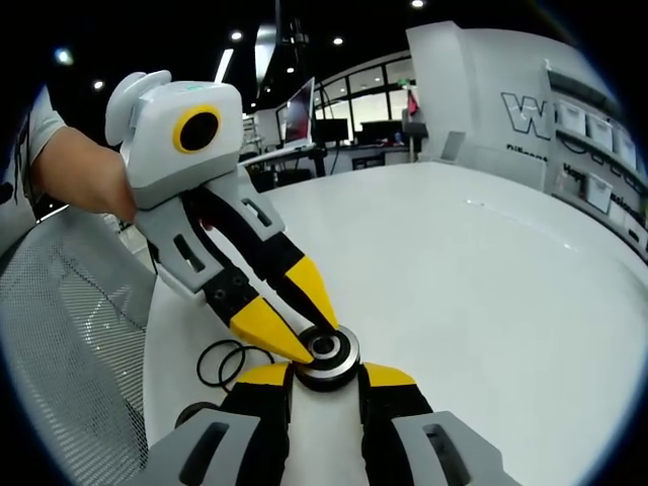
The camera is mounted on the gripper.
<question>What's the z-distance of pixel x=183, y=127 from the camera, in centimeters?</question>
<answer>6.1 cm</answer>
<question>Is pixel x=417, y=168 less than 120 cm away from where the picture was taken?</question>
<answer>yes</answer>
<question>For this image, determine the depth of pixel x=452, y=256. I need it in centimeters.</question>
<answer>21.9 cm</answer>
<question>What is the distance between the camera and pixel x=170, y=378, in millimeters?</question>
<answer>116 mm</answer>
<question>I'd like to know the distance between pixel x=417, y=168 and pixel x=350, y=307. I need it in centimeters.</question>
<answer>76.7 cm</answer>
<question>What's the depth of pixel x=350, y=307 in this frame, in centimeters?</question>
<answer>17.4 cm</answer>
